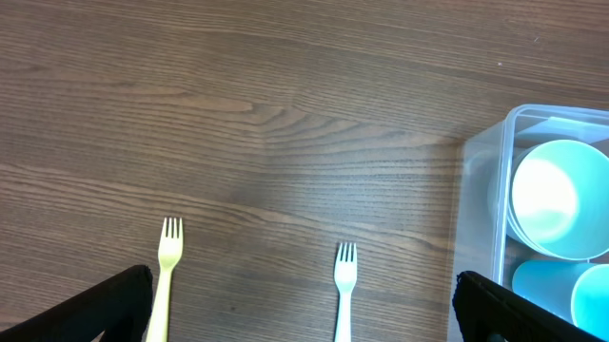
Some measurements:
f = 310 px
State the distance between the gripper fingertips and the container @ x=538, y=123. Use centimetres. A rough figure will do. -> 32cm.
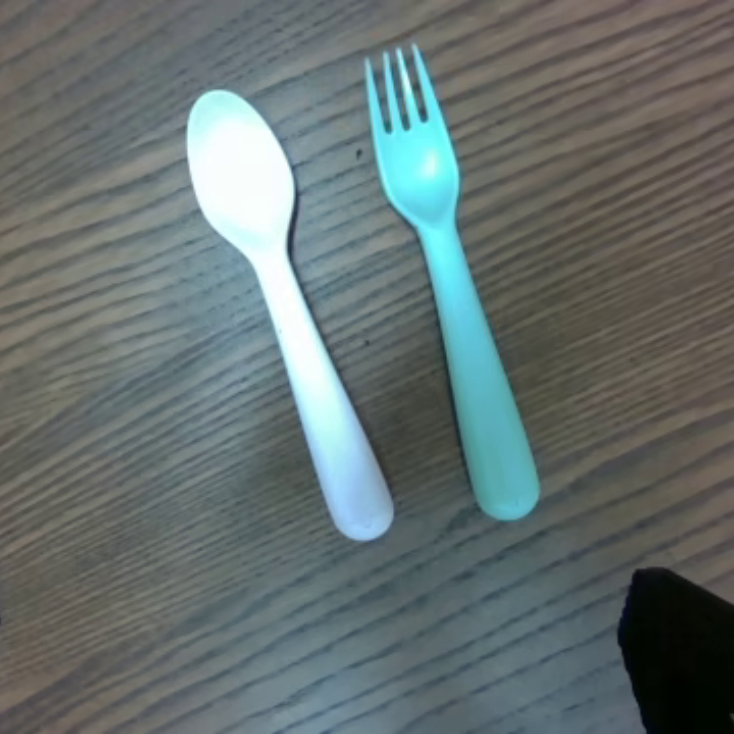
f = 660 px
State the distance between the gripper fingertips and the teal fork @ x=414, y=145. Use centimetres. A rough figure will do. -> 17cm.
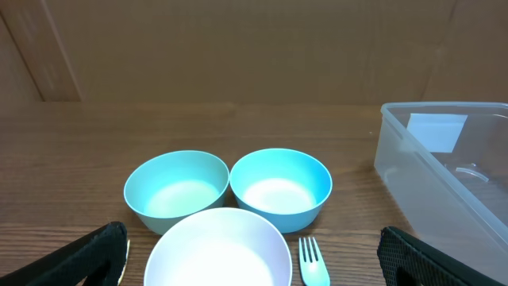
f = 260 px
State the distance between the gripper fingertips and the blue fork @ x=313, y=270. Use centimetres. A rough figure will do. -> 19cm.
